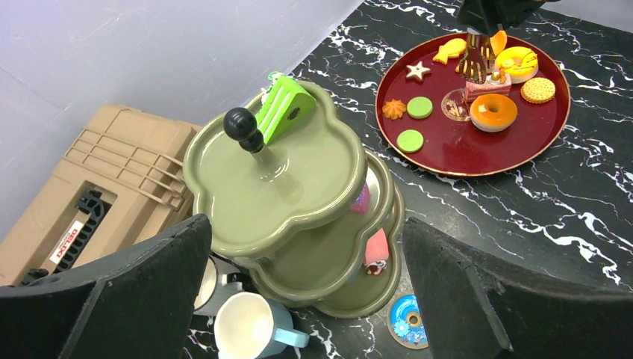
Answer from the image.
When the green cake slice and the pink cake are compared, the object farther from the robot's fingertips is the pink cake.
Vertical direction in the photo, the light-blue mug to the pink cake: up.
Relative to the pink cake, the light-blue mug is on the left in the image.
